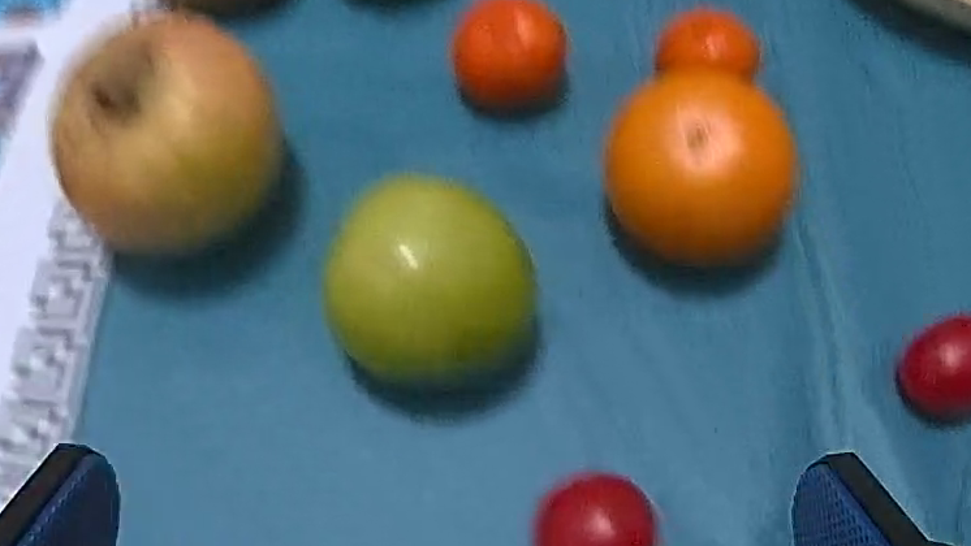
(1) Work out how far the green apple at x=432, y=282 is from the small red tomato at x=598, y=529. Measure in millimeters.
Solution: 72 mm
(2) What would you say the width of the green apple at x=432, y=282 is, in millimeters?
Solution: 53 mm
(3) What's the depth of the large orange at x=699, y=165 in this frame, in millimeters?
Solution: 212 mm
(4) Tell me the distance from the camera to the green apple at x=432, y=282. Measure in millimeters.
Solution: 191 mm
